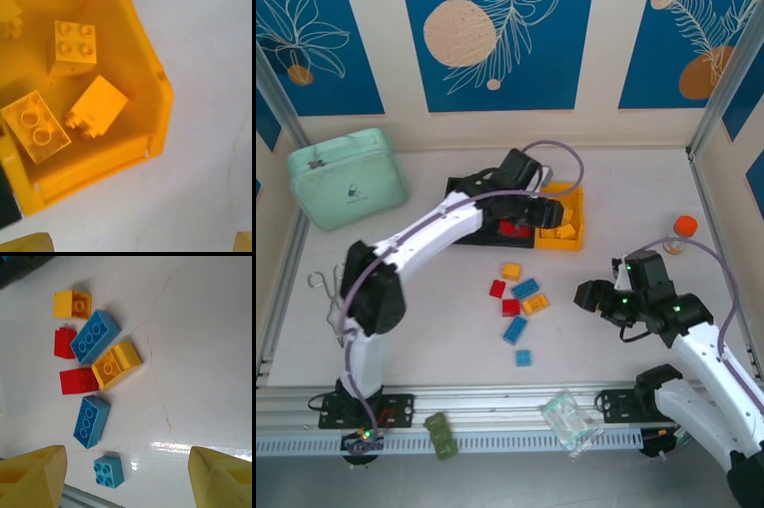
Q1. Is the yellow bin near (95,176) to the gripper's left or to its right?
A1. It's left for the yellow bin near (95,176).

Q2. Is the gripper going to be short of the yellow bin near (95,176) even after moving 30 cm in the direction it points? True or false?
A2. False.

